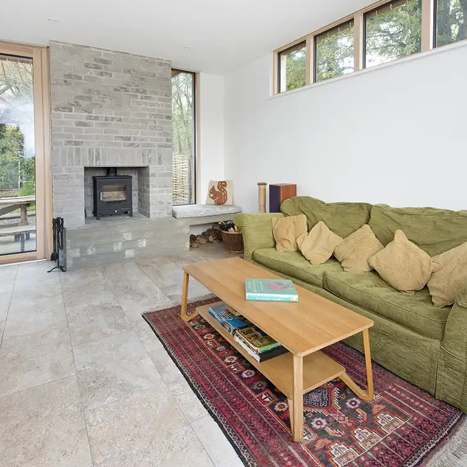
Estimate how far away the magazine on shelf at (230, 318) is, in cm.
236.3
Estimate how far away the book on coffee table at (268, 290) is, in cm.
209.4
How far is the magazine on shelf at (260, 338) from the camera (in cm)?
204.1
